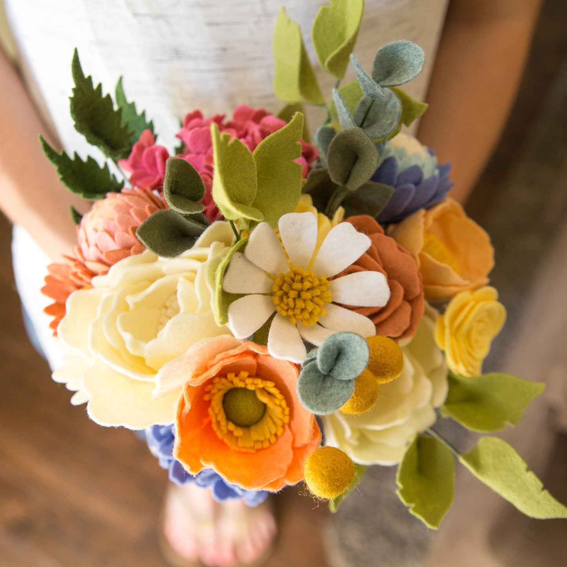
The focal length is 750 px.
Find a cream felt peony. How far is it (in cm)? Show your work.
Location: (139, 331)
Opposite edges: (88, 411), (217, 222)
Size in the image = sqrt((217 - 88)**2 + (411 - 222)**2) = 229 px
Real size ~ 11.2 cm
Depth = focal length * real size / size in the image = 750 * 11.2 / 229 = 36.7 cm
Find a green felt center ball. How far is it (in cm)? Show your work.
Location: (243, 406)
Opposite edges: (224, 396), (261, 418)
Size in the image = sqrt((261 - 224)**2 + (418 - 396)**2) = 43 px
Real size ~ 2.2 cm
Depth = focal length * real size / size in the image = 750 * 2.2 / 43 = 38.4 cm
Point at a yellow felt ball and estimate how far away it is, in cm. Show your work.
Location: (328, 472)
Opposite edges: (322, 498), (334, 447)
Size in the image = sqrt((334 - 322)**2 + (498 - 447)**2) = 52 px
Real size ~ 2.2 cm
Depth = focal length * real size / size in the image = 750 * 2.2 / 52 = 31.7 cm
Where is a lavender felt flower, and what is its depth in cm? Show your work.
Location: (203, 478)
Opposite edges: (146, 438), (257, 505)
Size in the image = sqrt((257 - 146)**2 + (505 - 438)**2) = 130 px
Real size ~ 8.3 cm
Depth = focal length * real size / size in the image = 750 * 8.3 / 130 = 47.9 cm
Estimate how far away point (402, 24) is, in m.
0.54
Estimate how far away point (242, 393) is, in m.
0.37
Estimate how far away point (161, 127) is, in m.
0.56
